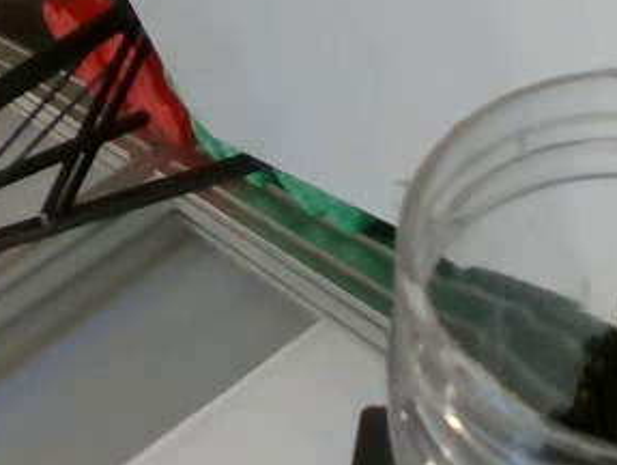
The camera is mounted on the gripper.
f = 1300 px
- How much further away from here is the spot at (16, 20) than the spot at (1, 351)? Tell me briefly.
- Roughly 64.4 cm.
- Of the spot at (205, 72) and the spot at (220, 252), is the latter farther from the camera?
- yep
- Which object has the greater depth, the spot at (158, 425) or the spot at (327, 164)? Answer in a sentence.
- The more distant is the spot at (158, 425).
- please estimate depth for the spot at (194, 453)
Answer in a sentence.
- It's about 96.0 cm away.
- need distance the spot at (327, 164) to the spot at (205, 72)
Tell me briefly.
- Somewhere around 13.0 cm.
